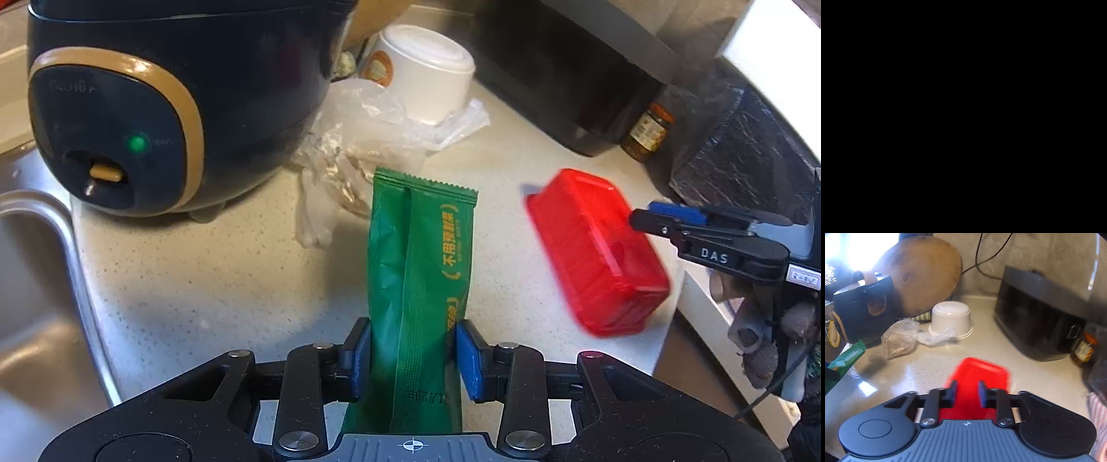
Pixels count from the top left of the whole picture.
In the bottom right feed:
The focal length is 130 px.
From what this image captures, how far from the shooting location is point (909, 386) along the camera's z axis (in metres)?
0.240

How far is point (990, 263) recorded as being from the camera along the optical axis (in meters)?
0.470

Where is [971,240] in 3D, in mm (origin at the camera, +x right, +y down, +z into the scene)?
(15, -444, 389)

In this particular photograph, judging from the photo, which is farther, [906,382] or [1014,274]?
[1014,274]

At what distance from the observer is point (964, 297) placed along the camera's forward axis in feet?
1.812

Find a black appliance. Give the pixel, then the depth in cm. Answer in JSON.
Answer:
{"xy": [1036, 315], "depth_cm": 28.5}

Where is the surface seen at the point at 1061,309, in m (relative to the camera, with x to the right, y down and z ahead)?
(0.213, -0.095, 0.232)

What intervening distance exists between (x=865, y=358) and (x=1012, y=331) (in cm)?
42.7

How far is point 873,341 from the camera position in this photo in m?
0.288

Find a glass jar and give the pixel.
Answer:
(1084,349)

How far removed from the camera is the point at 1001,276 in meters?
0.518

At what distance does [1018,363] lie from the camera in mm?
331

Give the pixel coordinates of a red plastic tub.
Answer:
(976,379)

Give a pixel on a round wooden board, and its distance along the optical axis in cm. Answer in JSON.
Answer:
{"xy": [923, 273], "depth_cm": 37.0}

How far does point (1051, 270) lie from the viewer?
17.99 inches

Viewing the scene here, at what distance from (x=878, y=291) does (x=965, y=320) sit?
25.1 cm

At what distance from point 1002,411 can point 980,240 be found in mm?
585

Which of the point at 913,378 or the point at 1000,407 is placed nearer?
the point at 1000,407

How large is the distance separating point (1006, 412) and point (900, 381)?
0.813 ft

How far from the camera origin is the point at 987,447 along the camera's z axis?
4.2 cm
